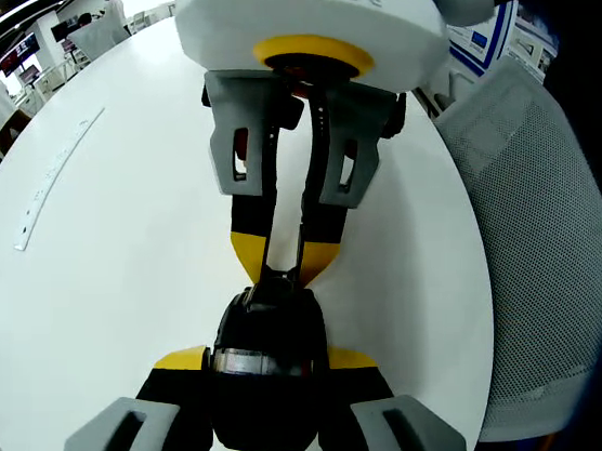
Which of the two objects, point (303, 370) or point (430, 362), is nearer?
point (303, 370)

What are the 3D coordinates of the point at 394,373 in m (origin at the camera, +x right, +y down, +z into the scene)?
(0.074, 0.109, 0.136)

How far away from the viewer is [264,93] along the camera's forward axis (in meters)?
0.098

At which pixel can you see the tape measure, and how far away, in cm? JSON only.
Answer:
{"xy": [267, 367], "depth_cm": 6.6}

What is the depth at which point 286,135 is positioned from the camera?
234 millimetres

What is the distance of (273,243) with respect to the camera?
17.6cm

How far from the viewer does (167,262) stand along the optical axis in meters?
0.161

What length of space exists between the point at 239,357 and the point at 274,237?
0.116m

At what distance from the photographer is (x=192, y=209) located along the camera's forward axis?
185mm

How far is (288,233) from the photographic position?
181mm

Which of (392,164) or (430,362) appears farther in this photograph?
(392,164)

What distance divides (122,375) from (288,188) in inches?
8.65

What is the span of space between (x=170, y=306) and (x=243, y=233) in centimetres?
8.6

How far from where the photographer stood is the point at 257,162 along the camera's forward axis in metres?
0.117

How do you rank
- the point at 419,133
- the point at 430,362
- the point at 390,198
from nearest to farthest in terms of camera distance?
1. the point at 430,362
2. the point at 390,198
3. the point at 419,133

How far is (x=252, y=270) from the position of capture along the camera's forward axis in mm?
145

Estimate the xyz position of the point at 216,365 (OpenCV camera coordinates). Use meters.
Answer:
(-0.031, 0.053, 0.071)

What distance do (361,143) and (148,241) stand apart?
7.13 inches
